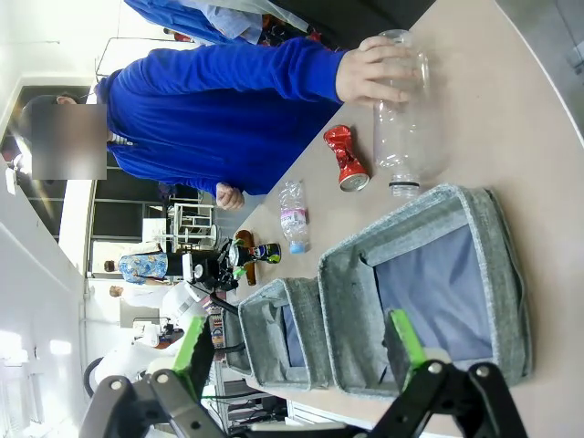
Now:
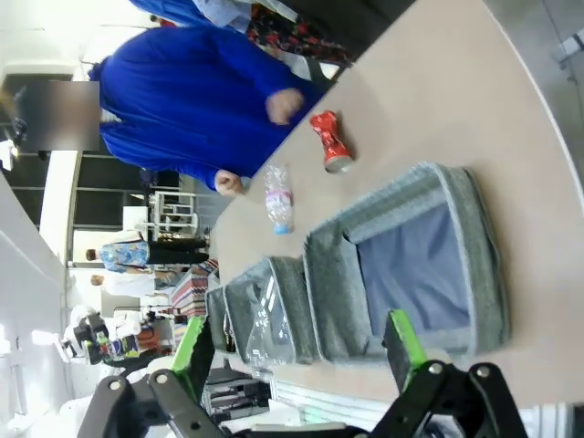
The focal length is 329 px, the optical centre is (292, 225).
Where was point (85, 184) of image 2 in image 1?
[103, 196]
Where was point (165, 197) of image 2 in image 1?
[184, 209]
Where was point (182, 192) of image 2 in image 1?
[201, 203]
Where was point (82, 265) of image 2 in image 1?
[101, 276]
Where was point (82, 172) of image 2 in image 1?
[100, 184]
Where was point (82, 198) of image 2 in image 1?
[100, 209]
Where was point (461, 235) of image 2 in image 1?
[484, 267]
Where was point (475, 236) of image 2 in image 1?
[500, 266]
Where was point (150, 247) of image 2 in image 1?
[169, 259]
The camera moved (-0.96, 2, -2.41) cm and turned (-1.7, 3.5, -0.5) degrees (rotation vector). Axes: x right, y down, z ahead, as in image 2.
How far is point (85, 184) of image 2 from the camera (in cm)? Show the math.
Match in image 1: (103, 196)
Lens distortion: too large to triangulate
Estimated depth ≈ 534.0 cm
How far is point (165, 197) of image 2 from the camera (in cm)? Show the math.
Match in image 1: (184, 209)
Lens distortion: too large to triangulate
Estimated depth ≈ 542.1 cm
